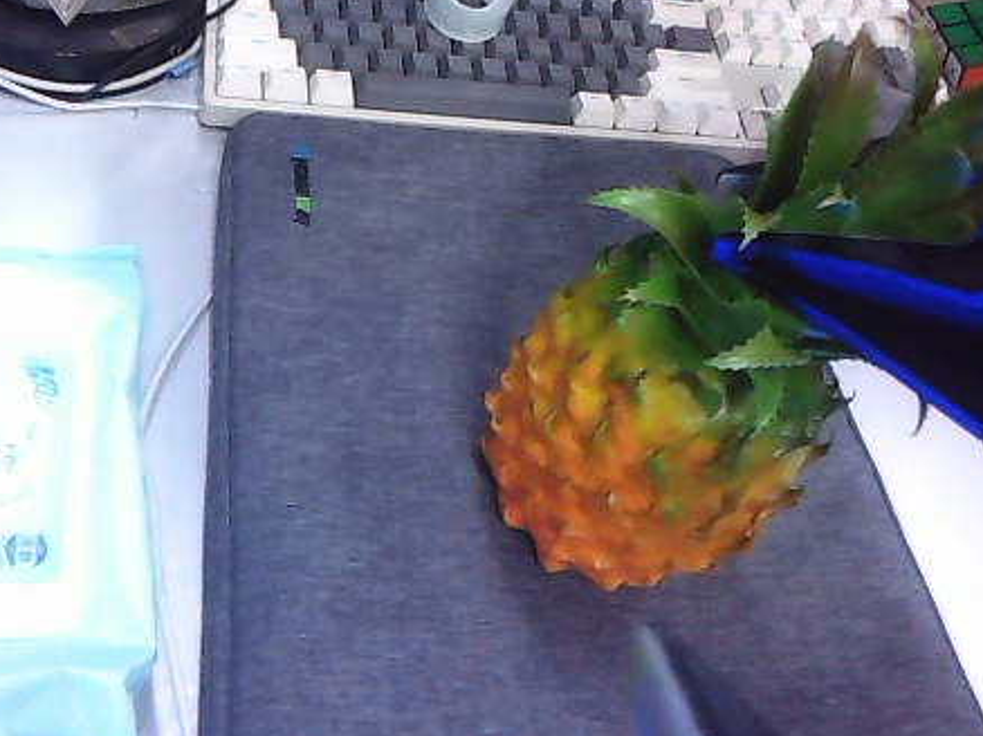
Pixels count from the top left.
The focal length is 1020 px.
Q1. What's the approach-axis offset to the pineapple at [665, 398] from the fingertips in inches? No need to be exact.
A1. 7 inches.

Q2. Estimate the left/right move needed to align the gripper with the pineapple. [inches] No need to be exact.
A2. 4 inches right.

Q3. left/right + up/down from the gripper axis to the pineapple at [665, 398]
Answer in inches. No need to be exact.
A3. 4 inches right, then 4 inches down.

